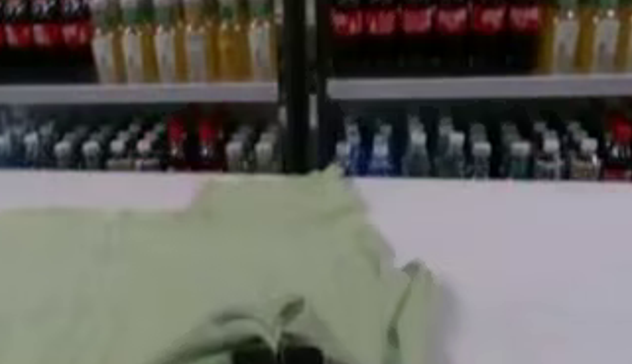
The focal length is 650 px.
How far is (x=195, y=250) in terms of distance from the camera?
581mm

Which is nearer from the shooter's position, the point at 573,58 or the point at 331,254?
the point at 331,254

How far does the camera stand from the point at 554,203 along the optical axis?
0.67m

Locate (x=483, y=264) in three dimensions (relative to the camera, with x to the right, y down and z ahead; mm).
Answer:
(139, 70, 561)

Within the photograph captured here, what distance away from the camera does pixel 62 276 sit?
1.788 ft

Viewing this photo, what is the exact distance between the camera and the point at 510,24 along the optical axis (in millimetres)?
1371

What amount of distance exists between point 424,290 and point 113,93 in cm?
114.9

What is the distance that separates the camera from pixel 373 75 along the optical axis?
141.9 centimetres

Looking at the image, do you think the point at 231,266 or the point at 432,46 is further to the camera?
the point at 432,46

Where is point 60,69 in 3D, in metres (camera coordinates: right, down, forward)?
(-0.609, -0.265, 1.513)

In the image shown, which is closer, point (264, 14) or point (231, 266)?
point (231, 266)

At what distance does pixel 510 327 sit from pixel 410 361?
3.81 inches

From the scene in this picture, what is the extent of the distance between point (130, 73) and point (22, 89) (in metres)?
0.26

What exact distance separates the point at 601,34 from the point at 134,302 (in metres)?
1.17

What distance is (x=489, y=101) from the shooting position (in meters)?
1.67

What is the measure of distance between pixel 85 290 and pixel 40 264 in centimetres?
6.9

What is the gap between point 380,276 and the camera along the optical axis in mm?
530

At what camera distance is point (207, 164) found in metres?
1.54

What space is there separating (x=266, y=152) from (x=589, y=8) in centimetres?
72.4

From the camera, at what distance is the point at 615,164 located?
4.665ft

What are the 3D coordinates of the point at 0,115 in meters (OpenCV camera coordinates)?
(-0.885, -0.188, 1.767)

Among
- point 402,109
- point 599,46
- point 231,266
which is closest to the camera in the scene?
point 231,266

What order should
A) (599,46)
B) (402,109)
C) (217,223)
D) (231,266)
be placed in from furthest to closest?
1. (402,109)
2. (599,46)
3. (217,223)
4. (231,266)
